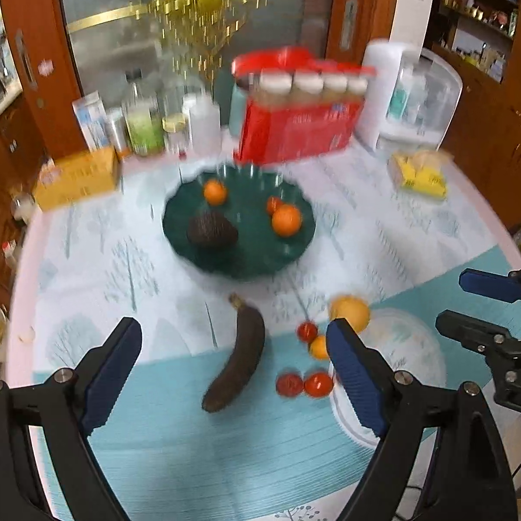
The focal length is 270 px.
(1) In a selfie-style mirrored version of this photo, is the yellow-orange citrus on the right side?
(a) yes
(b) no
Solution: b
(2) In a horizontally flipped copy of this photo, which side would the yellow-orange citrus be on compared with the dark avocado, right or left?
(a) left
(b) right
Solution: a
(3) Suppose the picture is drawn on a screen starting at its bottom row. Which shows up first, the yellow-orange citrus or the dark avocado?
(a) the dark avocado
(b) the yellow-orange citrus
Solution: b
